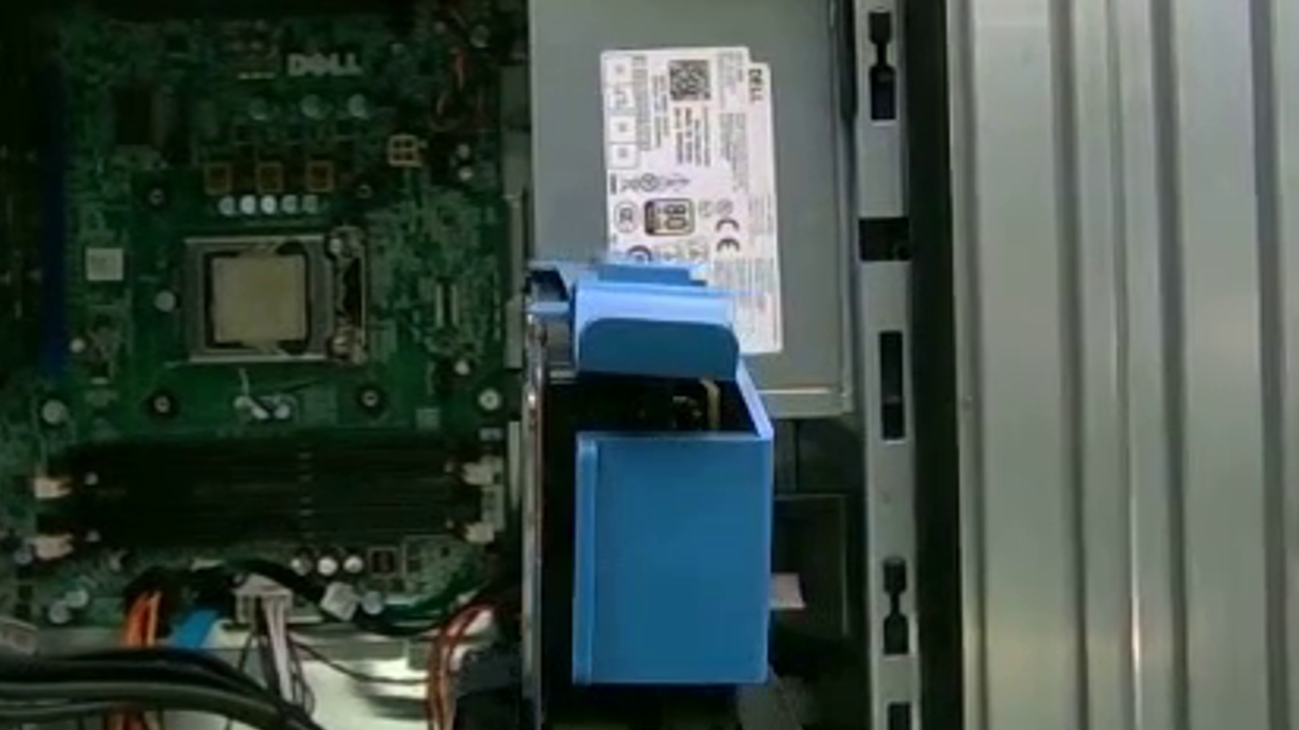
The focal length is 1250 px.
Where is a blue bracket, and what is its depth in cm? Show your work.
Location: (668, 501)
Edge pixels: (578, 475), (773, 474)
Size in pixels = sqrt((773 - 578)^2 + (475 - 474)^2) = 195 px
True size: about 2.0 cm
Depth = focal length * true size / size in pixels = 1250 * 2.0 / 195 = 12.8 cm
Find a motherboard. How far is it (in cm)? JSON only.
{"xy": [174, 228], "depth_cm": 44.7}
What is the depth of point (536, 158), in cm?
31.2
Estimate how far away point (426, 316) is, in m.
0.450
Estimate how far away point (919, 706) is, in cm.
30.3
